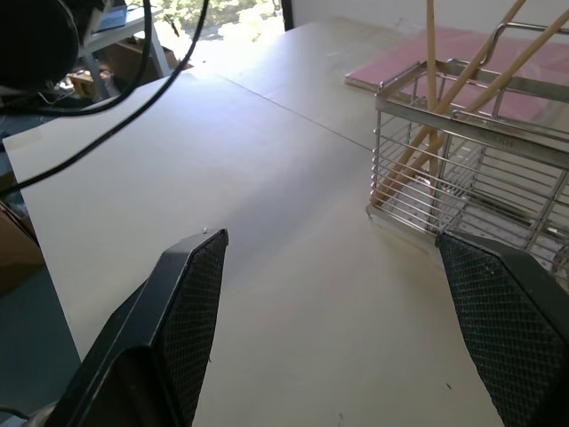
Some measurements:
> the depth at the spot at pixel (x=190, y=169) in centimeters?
46.7
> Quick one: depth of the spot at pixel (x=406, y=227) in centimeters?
34.2
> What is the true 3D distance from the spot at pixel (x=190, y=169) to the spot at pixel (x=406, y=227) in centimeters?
28.3
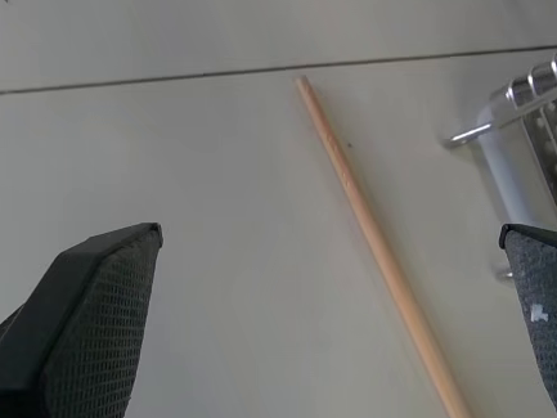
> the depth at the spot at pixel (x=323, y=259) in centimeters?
17.6
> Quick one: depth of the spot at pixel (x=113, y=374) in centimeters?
7.9
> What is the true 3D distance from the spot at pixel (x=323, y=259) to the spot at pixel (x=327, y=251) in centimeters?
0.3
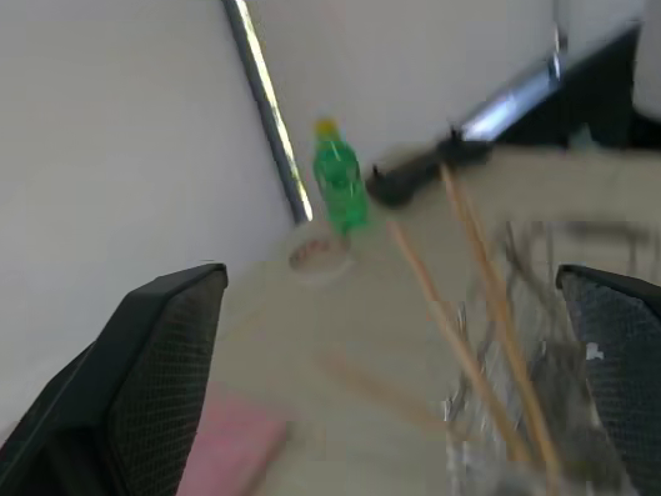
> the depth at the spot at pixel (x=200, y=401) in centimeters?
9.0
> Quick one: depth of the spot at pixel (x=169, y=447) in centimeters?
7.4
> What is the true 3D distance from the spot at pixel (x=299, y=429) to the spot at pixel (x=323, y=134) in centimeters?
38.3
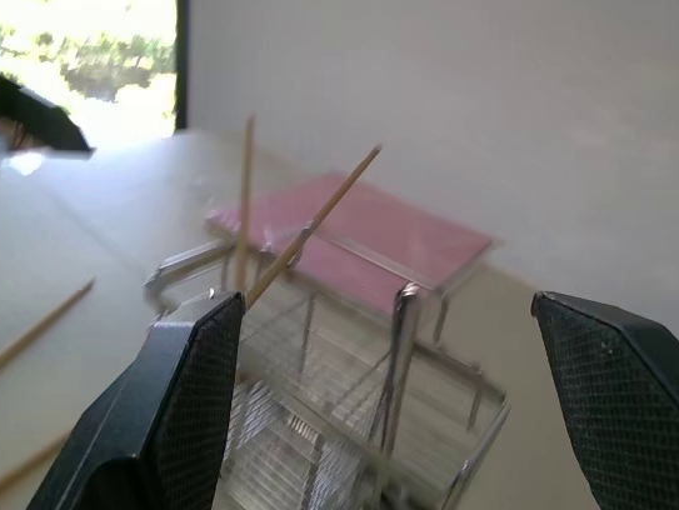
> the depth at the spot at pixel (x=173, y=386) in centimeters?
6.3
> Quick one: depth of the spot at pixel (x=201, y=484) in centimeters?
7.1
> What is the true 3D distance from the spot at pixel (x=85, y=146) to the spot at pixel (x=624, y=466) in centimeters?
31.7
